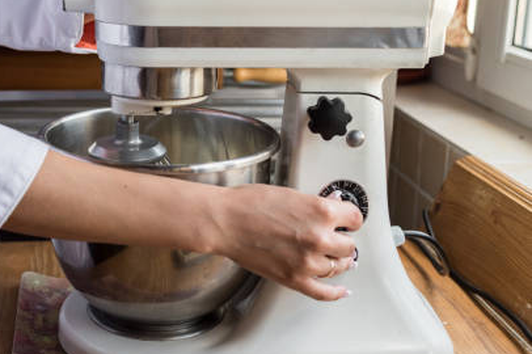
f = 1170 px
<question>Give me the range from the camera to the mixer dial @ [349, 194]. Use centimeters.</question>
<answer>109.7</answer>
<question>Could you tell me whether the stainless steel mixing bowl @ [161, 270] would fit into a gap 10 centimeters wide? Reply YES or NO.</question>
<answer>NO.</answer>
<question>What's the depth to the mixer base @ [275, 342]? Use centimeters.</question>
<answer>110.0</answer>
